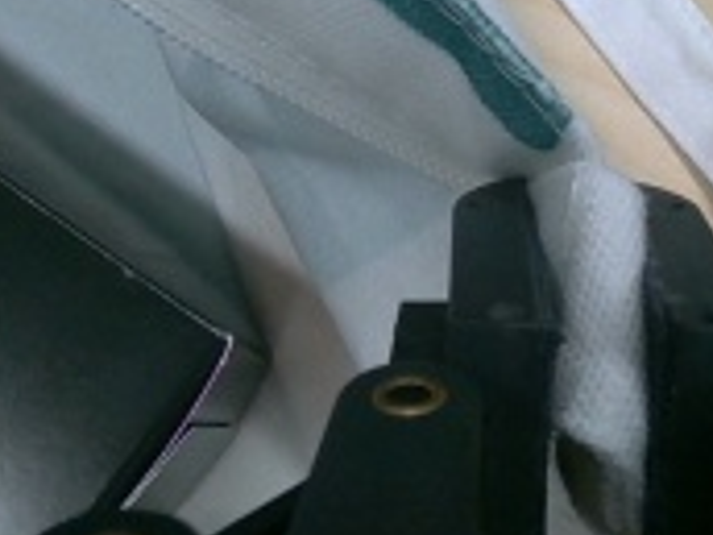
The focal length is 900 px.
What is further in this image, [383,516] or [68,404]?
[68,404]

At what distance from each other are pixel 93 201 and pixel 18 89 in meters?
0.030

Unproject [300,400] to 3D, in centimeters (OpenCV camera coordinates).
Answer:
(-1.0, 2.6, 18.2)

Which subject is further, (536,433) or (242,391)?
(242,391)

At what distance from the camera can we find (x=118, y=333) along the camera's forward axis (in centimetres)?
13.6

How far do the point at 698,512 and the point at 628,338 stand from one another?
17 millimetres

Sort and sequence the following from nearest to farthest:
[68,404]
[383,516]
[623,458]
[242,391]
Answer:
[383,516], [623,458], [68,404], [242,391]

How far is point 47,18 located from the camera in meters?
0.204

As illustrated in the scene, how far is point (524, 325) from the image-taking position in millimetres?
77

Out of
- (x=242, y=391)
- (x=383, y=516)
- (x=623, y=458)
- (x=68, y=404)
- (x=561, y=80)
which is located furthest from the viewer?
(x=561, y=80)

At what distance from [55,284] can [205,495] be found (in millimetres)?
63

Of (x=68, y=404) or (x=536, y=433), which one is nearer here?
(x=536, y=433)

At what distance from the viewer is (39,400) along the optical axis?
13.4cm

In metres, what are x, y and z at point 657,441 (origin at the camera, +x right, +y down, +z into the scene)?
(0.027, 0.016, 0.079)

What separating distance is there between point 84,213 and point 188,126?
0.028m

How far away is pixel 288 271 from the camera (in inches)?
7.18

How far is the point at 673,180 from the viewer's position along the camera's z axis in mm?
199

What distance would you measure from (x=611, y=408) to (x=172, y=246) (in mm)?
130

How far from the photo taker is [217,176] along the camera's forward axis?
0.637ft

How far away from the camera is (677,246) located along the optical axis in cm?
8.7

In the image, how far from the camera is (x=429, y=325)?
8.7 centimetres

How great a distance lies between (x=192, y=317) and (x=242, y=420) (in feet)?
0.151

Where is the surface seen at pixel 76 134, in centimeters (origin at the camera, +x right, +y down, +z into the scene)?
(-5.8, -2.9, 20.0)
